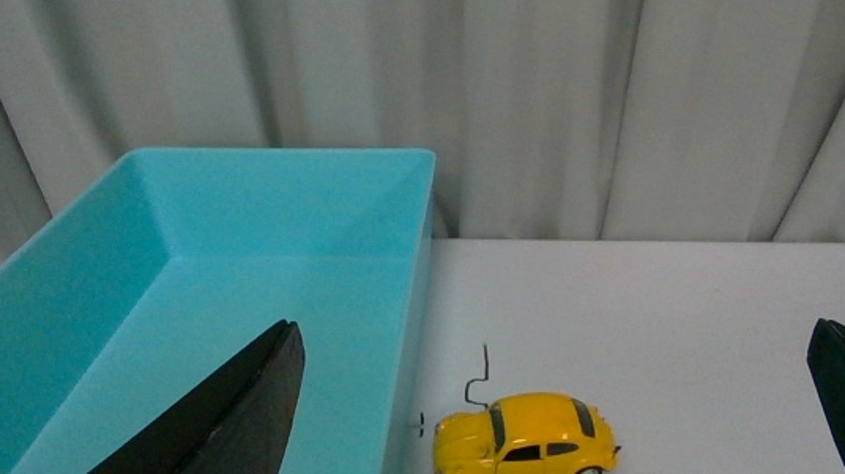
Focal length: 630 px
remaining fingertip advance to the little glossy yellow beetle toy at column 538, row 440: 15 cm
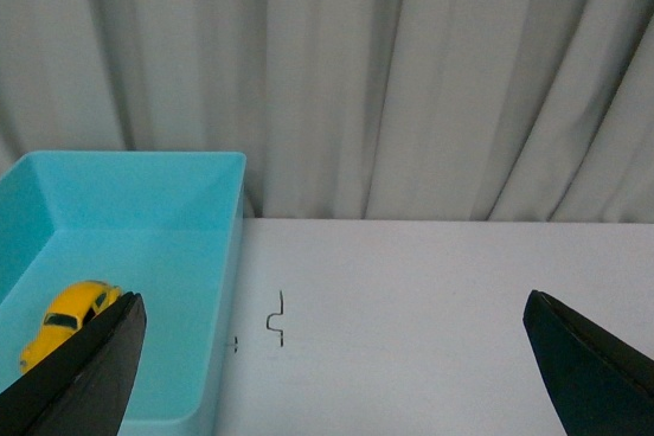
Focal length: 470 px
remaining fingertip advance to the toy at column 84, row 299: 22 cm
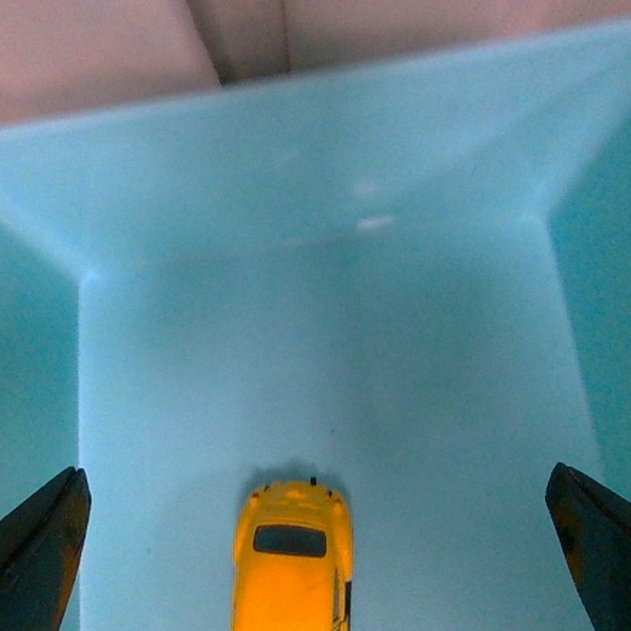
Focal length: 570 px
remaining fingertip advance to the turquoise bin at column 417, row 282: 16 cm
